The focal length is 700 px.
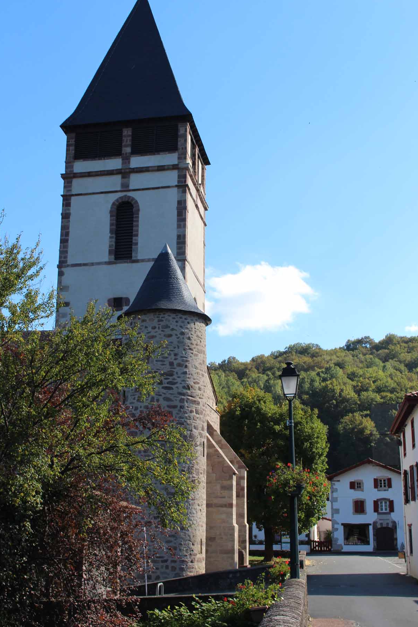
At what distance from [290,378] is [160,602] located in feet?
15.5

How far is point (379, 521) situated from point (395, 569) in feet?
85.6

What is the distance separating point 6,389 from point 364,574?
67.9 feet

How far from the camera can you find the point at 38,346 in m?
10.6

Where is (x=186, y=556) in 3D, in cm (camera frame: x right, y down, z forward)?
(-53, 574, 1662)

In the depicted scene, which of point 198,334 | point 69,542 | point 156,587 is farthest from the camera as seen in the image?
point 198,334

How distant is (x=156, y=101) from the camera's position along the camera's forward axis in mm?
28947

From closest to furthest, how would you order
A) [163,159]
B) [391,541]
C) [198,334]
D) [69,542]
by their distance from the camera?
[69,542] → [198,334] → [163,159] → [391,541]

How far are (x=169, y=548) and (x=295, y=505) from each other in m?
2.22

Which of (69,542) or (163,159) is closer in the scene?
(69,542)

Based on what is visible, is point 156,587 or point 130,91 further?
point 130,91

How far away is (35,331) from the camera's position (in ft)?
35.8

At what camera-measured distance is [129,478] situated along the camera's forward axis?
35.4ft

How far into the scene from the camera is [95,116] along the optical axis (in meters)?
28.8

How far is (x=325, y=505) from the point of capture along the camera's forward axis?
98.7 feet

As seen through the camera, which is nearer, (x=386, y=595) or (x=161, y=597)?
(x=161, y=597)

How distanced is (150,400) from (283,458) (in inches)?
650

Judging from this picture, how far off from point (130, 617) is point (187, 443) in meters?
3.33

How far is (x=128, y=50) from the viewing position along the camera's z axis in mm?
31843

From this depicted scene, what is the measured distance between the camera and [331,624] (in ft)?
38.6

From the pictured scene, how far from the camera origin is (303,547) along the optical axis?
52326 mm

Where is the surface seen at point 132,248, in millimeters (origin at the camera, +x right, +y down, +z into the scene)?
(-2906, -2456, 26475)

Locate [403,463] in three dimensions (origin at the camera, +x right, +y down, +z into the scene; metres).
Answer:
(7.97, 6.14, 28.99)
